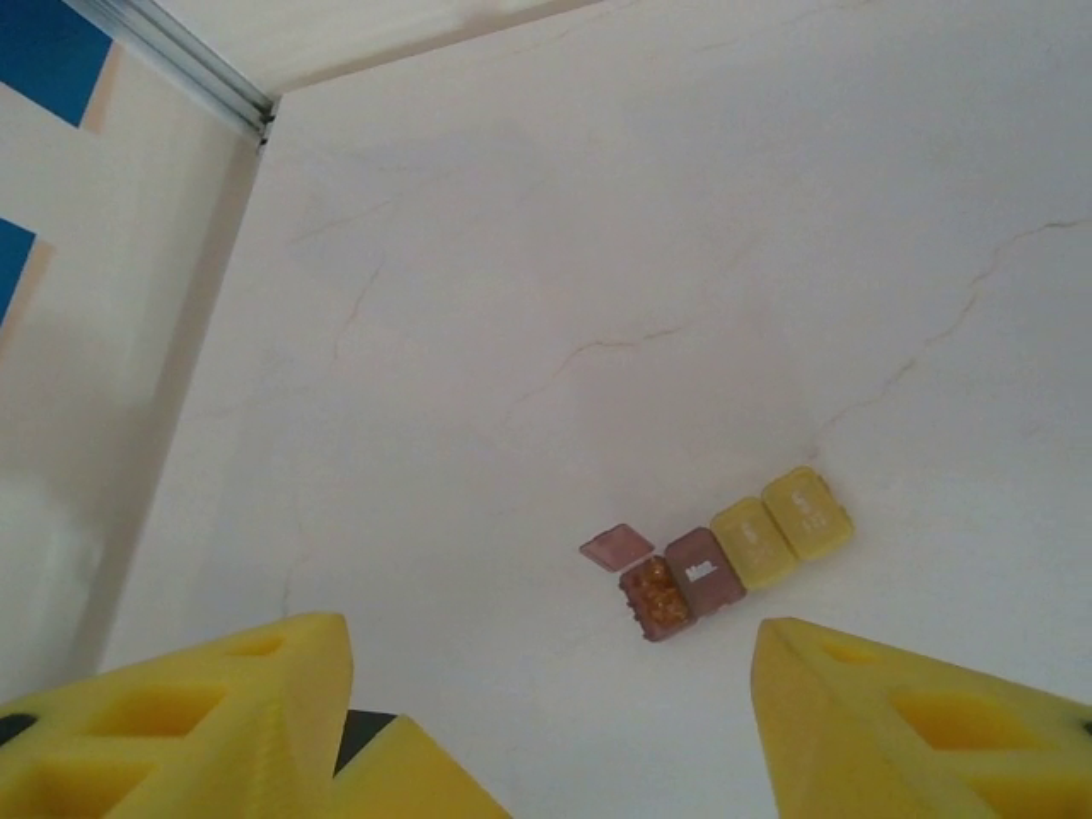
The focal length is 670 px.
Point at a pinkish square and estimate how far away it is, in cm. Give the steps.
Pixel: (620, 546)
Edge pixels: (594, 561), (640, 535)
Span in pixels = √((640 − 594)² + (561 − 535)²) = 53 px
Physical span ≈ 2.7 cm
Distance = focal length × physical span ÷ span in pixels = 670 × 2.7 ÷ 53 = 34.1 cm
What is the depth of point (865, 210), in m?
0.375
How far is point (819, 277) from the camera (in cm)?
37.7
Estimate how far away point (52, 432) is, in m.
0.595
